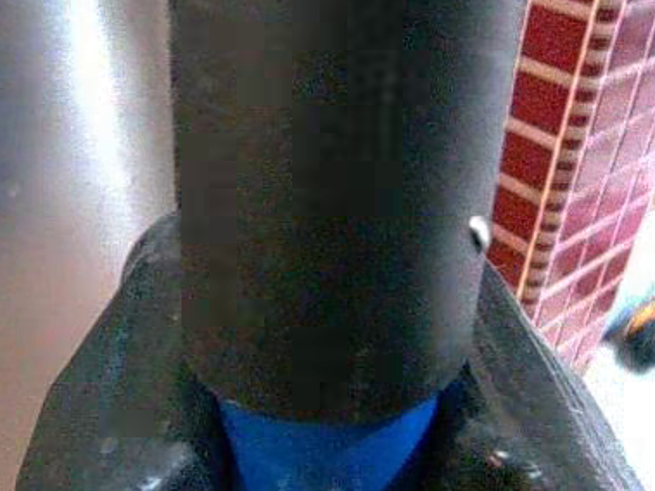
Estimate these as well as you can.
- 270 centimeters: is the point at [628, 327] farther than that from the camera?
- nope
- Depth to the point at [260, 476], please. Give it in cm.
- approximately 6.4 centimeters
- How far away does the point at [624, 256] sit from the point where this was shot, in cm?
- approximately 70.7 centimeters
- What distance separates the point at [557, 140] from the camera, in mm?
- approximately 540 millimeters
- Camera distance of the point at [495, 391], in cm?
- approximately 6.5 centimeters
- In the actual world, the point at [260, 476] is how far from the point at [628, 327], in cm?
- approximately 120.3 centimeters
